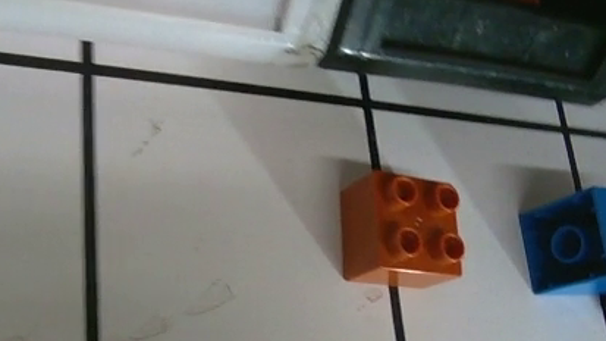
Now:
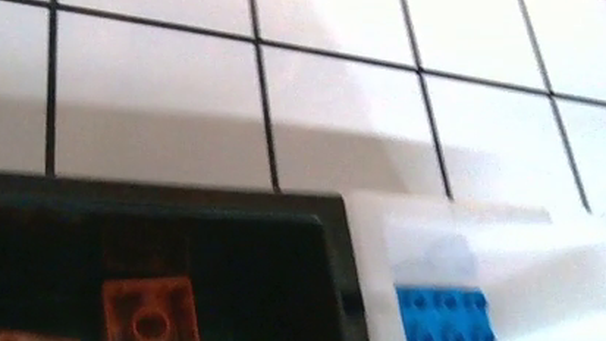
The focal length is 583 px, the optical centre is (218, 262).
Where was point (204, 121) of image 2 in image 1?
out of view
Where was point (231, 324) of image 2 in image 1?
out of view
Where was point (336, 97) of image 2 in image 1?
out of view
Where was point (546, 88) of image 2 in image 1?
out of view
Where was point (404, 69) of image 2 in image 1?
out of view
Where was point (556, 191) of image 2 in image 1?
out of view
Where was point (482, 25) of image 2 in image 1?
out of view
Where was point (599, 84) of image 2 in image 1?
out of view
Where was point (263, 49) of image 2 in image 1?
out of view
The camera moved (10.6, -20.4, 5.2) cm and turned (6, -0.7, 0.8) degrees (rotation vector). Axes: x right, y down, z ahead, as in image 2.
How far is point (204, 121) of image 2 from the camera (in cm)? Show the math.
Same point in image 1: out of view, so can't triangulate
Depth by eye ≈ 26.6 cm
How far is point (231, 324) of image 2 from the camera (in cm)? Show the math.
Same point in image 1: out of view, so can't triangulate
Depth by eye ≈ 23.0 cm
